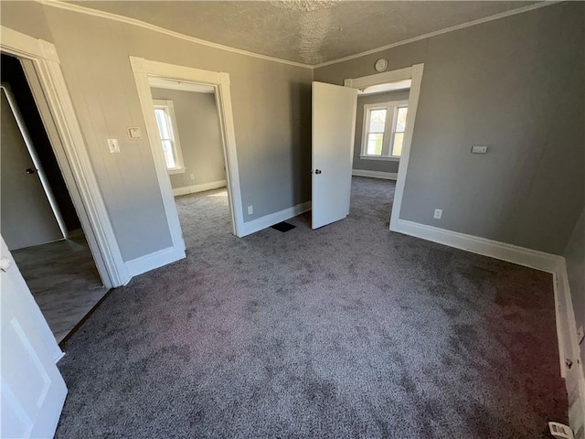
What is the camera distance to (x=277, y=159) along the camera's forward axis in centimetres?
341

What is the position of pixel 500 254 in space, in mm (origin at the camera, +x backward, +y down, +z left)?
(-2492, 383, -2261)

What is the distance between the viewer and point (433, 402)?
121 cm

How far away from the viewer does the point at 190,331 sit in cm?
169

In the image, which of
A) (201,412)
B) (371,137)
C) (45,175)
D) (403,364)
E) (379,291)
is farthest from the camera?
(371,137)

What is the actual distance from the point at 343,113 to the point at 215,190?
3811mm

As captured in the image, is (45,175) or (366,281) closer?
(366,281)

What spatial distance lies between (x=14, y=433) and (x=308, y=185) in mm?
3697

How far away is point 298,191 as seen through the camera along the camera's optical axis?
3.88 m

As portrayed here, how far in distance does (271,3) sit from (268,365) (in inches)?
101

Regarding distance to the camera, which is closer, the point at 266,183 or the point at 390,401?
the point at 390,401

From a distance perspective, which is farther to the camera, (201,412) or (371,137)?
(371,137)

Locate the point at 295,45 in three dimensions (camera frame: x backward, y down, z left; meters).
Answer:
(-2.58, -1.96, -0.04)

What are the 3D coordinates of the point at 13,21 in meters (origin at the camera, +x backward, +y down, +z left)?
(-1.39, -1.20, 1.70)

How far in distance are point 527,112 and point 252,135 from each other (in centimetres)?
283

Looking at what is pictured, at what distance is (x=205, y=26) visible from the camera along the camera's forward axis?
2.07 m

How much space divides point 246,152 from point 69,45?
1717 millimetres

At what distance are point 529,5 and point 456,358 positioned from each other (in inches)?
110

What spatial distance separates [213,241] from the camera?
309 centimetres

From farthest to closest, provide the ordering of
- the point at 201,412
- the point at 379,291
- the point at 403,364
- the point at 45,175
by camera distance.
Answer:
the point at 45,175 → the point at 379,291 → the point at 403,364 → the point at 201,412

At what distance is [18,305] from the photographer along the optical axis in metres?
1.09

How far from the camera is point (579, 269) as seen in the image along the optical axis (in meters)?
1.69

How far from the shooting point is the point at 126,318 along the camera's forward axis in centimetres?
181
